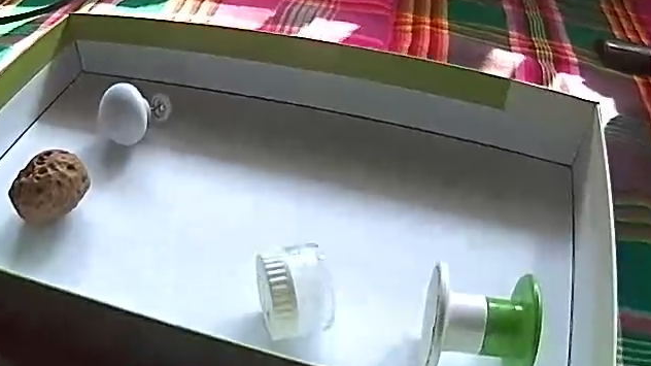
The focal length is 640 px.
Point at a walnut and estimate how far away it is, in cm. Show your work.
Location: (55, 179)
Endpoints: (20, 216), (78, 157)
Apparent size = sqrt((78 - 20)**2 + (216 - 157)**2) = 83 px
Physical size ~ 3.0 cm
Distance from the camera = focal length * physical size / apparent size = 640 * 3.0 / 83 = 23.1 cm
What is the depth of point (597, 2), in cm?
36.5
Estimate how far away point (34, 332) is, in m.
0.20
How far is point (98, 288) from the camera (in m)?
0.21
